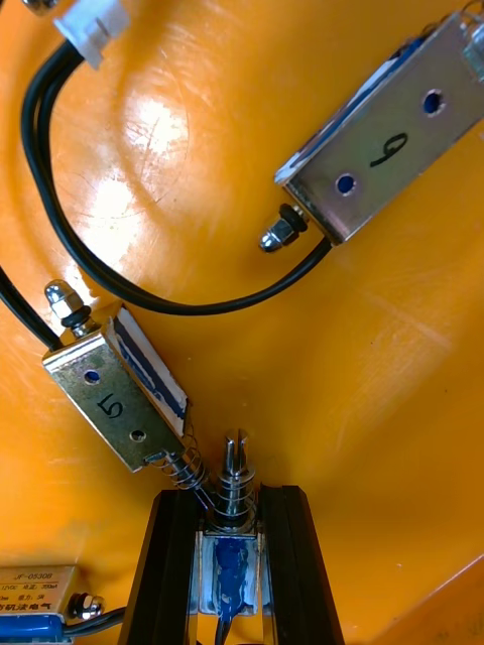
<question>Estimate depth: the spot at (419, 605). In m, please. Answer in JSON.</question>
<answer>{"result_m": 0.116}</answer>
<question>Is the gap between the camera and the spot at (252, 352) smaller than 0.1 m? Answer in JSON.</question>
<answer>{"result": true}</answer>
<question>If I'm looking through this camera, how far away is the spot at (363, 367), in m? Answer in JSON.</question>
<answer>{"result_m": 0.086}</answer>
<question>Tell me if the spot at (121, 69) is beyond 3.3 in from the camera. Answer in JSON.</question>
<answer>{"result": false}</answer>
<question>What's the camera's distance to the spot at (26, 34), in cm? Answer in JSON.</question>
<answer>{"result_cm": 6.4}</answer>
